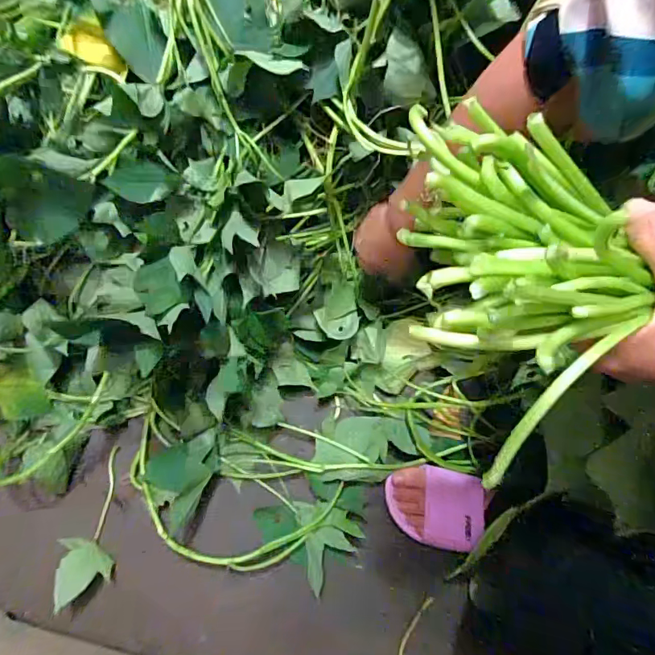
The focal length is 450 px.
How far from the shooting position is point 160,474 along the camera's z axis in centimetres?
59.9

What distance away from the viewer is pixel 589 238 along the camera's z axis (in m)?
0.200

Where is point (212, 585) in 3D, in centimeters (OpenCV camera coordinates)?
(-15.5, 34.7, 61.2)

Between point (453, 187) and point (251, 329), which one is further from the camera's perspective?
point (251, 329)

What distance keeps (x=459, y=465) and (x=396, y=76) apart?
0.452 m

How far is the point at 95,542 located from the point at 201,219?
434mm

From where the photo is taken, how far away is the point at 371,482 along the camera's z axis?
58.0cm

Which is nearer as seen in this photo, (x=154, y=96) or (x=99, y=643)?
(x=154, y=96)

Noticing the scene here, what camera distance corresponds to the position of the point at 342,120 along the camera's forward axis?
47.4 centimetres

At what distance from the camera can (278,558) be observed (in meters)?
0.553

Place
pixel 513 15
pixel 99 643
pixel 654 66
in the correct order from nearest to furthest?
1. pixel 654 66
2. pixel 513 15
3. pixel 99 643

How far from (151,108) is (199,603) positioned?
0.588m

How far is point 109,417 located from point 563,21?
0.625 metres

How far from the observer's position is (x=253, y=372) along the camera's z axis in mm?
558

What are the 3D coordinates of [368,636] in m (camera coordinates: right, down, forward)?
(0.054, 0.402, 0.592)

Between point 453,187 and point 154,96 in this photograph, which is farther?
point 154,96

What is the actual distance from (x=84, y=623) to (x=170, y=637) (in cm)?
10.1

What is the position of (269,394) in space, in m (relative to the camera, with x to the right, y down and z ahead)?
(-0.080, 0.092, 0.621)

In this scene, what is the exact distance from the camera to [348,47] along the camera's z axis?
1.451 ft

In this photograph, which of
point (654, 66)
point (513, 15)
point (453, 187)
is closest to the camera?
point (453, 187)

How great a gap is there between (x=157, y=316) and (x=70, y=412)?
29.3cm

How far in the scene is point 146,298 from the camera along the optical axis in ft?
1.403

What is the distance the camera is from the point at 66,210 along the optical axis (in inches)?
18.22
